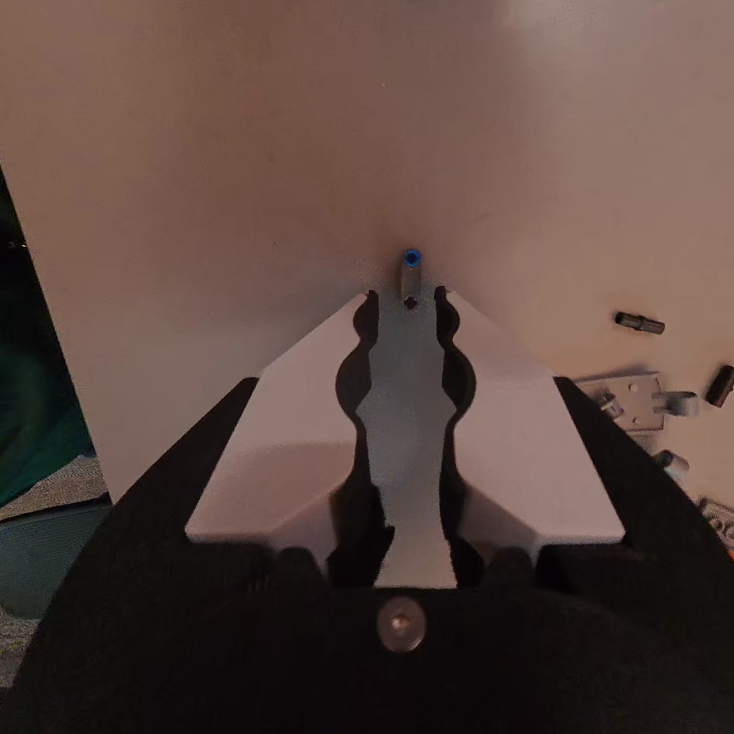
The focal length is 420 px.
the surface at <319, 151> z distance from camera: 149 millimetres.
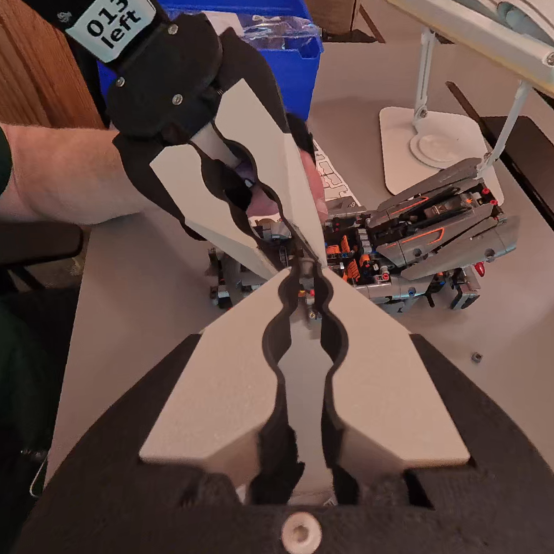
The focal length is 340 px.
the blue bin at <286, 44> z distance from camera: 495 millimetres.
